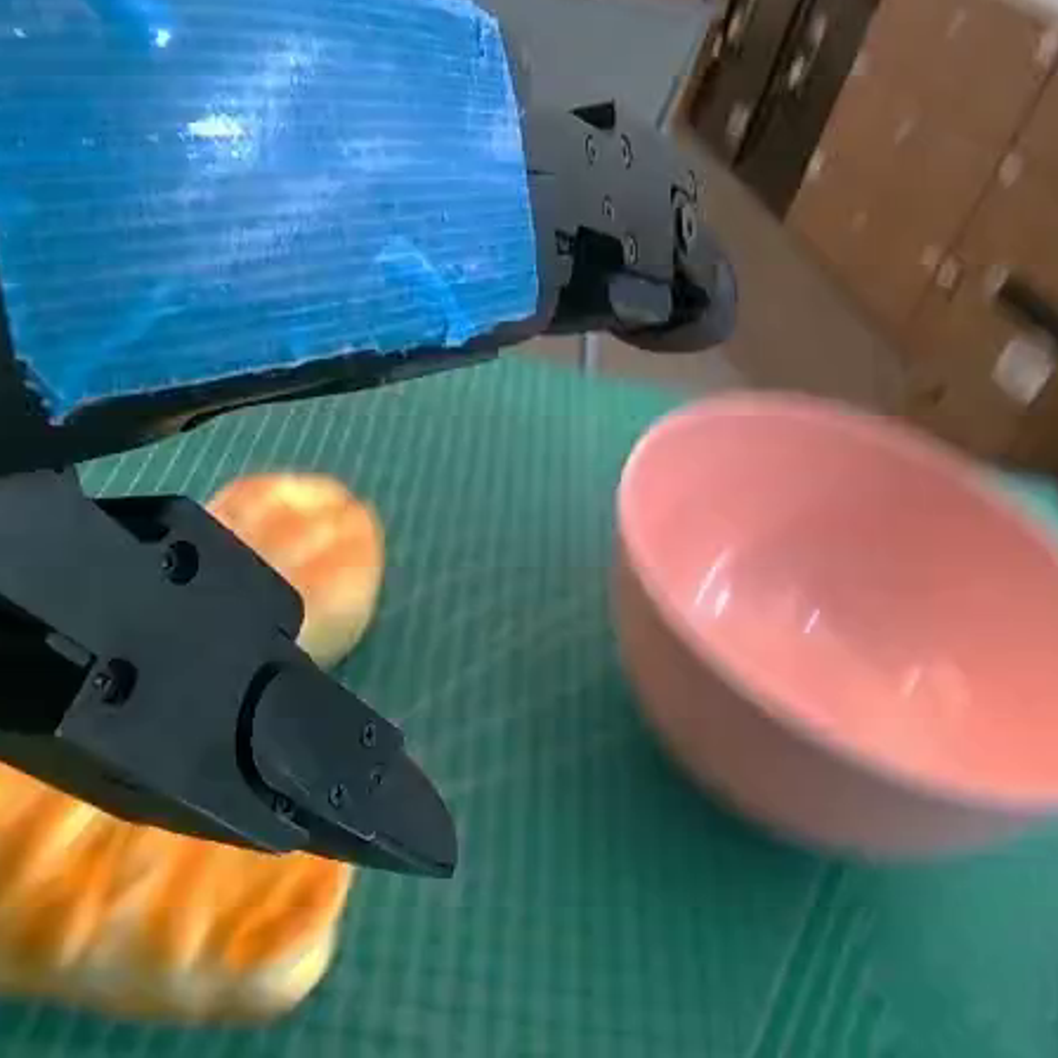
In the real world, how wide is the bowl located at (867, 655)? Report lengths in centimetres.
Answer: About 17.1 cm.
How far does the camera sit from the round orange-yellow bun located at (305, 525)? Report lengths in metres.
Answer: The depth is 0.326 m.
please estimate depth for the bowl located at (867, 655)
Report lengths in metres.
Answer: 0.387 m, roughly.
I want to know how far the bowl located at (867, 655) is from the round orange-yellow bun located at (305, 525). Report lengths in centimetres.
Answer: Somewhere around 23.4 cm.
